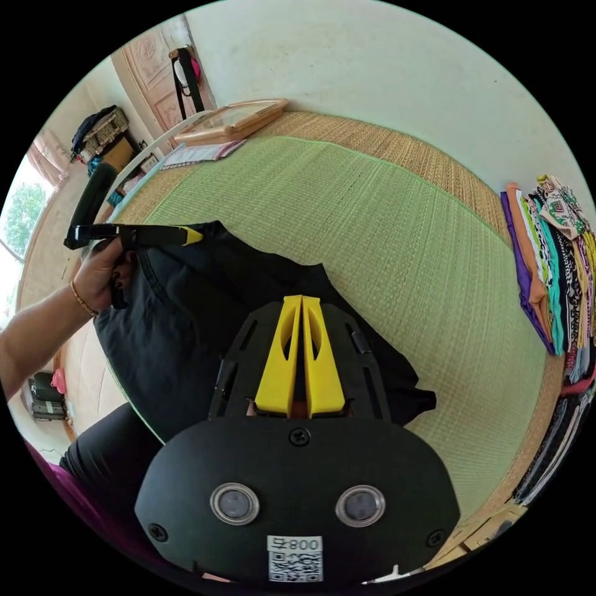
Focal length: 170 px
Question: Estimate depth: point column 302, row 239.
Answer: 31.1 cm

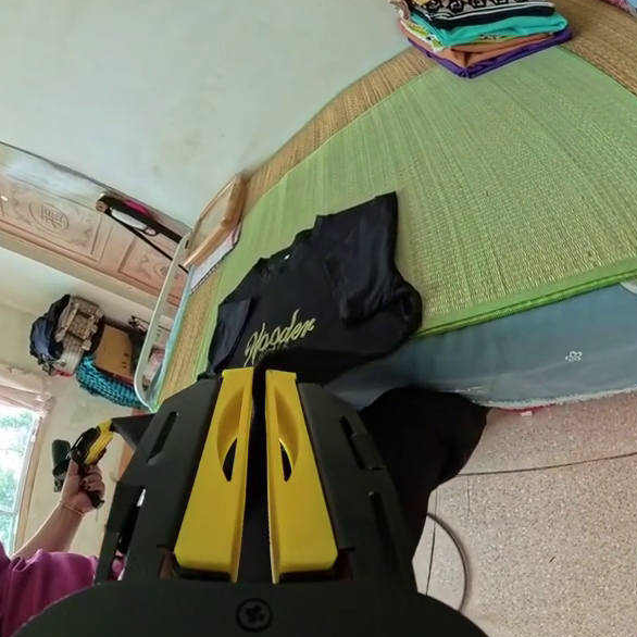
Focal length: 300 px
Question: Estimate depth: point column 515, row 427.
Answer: 75.9 cm

